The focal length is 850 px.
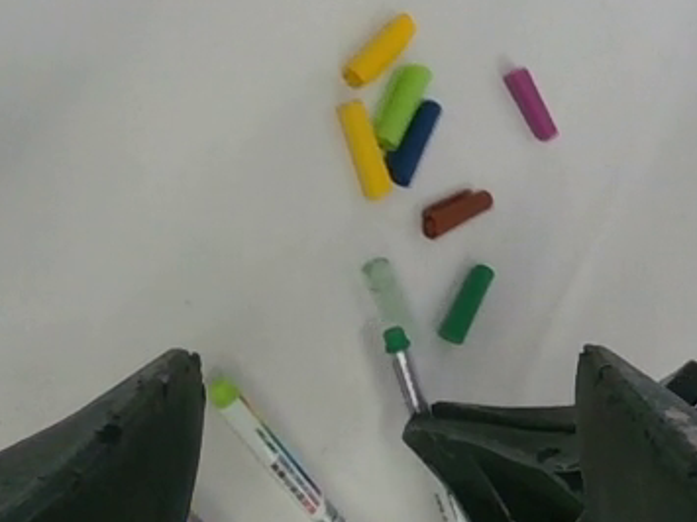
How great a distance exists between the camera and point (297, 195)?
1.122ft

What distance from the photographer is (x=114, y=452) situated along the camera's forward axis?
0.10m

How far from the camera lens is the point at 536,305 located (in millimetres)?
435

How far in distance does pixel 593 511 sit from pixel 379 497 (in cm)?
24.5

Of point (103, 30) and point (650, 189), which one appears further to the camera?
point (650, 189)

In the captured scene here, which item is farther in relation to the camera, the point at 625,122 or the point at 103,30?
the point at 625,122

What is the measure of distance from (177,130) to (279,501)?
0.15m

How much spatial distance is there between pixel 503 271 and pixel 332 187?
0.367 feet

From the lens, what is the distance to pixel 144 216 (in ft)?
0.99

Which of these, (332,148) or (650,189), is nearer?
(332,148)

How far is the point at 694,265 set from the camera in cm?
53.4

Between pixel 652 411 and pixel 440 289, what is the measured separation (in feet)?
0.93

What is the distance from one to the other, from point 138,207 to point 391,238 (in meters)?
0.12

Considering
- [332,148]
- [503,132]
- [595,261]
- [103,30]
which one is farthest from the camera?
[595,261]

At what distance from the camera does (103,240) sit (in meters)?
0.29

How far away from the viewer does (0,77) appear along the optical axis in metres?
0.27

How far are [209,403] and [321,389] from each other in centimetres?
5.1

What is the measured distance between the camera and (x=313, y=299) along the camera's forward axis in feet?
1.13

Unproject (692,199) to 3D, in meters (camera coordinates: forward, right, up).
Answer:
(0.534, 0.222, 0.040)

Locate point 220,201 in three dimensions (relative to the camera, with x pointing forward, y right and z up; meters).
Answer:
(0.320, -0.047, 0.022)

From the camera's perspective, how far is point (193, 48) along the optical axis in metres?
0.32

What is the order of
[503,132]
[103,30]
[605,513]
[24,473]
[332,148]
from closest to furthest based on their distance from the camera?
[24,473]
[605,513]
[103,30]
[332,148]
[503,132]

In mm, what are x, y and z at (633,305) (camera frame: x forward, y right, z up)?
(490, 168, -26)
